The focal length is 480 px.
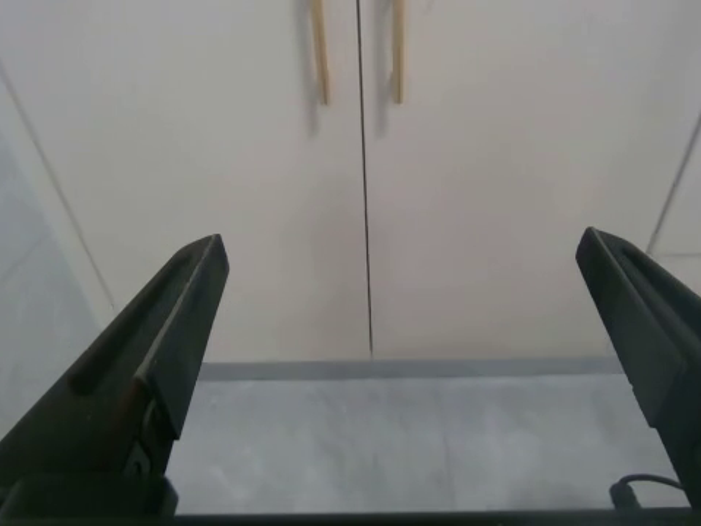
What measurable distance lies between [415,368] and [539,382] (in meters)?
0.24

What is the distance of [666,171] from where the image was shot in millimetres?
598

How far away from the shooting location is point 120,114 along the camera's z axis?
1.886ft

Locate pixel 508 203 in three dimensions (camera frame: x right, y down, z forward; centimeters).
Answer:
(21.6, -8.0, 63.4)

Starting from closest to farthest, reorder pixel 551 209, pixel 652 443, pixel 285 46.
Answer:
pixel 285 46 → pixel 551 209 → pixel 652 443

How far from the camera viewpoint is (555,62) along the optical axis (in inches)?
20.66

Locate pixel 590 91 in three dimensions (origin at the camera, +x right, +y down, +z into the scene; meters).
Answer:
(0.284, -0.203, 0.542)

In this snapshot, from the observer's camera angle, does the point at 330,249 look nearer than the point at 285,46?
No

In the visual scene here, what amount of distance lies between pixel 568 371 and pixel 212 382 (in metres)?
0.70

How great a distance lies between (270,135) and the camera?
586 mm

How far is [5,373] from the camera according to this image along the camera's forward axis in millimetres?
591

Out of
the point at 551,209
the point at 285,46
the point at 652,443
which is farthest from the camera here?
the point at 652,443

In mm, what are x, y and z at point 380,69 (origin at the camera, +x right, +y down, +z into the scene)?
(35, -220, 538)

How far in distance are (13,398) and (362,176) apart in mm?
529

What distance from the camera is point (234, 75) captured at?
0.55 metres

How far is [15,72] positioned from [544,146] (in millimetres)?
634

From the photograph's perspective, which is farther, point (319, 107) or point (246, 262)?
point (246, 262)

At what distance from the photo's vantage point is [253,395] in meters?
0.91

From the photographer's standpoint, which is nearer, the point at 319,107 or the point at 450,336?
the point at 319,107

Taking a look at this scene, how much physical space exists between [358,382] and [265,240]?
384mm

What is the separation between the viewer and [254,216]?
0.66m

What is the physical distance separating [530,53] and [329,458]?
67.8cm

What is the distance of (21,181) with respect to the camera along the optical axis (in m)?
0.62
